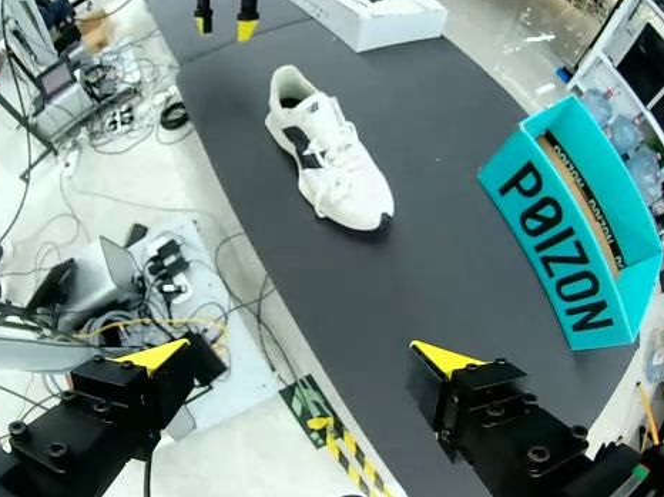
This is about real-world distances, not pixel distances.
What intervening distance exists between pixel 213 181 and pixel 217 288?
1.755ft

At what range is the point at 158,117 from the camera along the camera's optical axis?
1.392 m

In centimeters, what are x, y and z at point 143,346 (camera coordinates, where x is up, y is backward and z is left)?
(-37.3, -91.5, 68.7)

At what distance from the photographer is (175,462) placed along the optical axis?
0.936 m

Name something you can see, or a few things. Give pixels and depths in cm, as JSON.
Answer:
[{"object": "shoe", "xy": [328, 157], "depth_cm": 41.1}]

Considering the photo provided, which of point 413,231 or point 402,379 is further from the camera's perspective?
point 413,231

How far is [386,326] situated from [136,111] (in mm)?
1840

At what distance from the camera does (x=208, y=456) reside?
96.5 cm

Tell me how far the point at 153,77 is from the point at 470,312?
210.9cm

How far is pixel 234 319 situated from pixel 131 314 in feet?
1.357

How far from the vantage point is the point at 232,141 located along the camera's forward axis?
495 millimetres

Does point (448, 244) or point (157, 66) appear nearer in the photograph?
point (448, 244)

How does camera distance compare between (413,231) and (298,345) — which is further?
(298,345)

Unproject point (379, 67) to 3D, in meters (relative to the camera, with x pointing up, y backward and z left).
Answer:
(0.397, -0.577, -0.115)

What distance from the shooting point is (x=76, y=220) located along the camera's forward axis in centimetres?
119.0

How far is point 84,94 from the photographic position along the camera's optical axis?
3.831ft

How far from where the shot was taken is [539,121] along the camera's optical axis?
1.407 feet

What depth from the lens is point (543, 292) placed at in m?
0.455
